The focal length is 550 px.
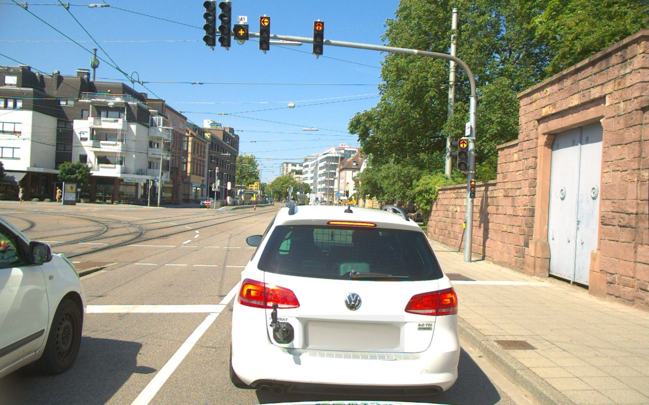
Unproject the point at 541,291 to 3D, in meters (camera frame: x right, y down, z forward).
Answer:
(3.58, 1.49, 9.23)

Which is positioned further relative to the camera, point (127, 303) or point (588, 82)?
point (588, 82)

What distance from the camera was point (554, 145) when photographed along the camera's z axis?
11679mm

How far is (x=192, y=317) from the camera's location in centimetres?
678

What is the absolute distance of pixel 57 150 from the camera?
6982cm

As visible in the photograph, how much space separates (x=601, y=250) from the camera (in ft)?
29.4

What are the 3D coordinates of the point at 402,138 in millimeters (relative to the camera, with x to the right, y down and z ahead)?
(3572, -2826, 26713)

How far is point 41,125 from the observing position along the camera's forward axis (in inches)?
2581

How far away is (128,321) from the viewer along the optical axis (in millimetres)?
6505

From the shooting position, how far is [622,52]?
8537 millimetres

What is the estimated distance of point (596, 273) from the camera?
9.05 m

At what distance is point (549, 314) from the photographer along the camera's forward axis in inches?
283

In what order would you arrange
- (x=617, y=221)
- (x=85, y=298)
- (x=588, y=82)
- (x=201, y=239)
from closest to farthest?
1. (x=85, y=298)
2. (x=617, y=221)
3. (x=588, y=82)
4. (x=201, y=239)

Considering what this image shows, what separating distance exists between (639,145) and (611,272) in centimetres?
197

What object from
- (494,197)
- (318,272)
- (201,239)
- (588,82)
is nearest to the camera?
(318,272)

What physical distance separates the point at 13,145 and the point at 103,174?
10205 mm

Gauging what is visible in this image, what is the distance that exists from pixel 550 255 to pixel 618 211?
3.04 meters

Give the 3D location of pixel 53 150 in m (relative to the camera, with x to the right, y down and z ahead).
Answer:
(-34.88, -5.94, 68.96)

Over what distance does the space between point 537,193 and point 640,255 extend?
3.94 metres

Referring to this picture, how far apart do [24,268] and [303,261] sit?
211 centimetres

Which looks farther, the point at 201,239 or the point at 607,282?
the point at 201,239

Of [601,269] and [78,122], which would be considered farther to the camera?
[78,122]

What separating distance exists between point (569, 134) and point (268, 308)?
9.17 m
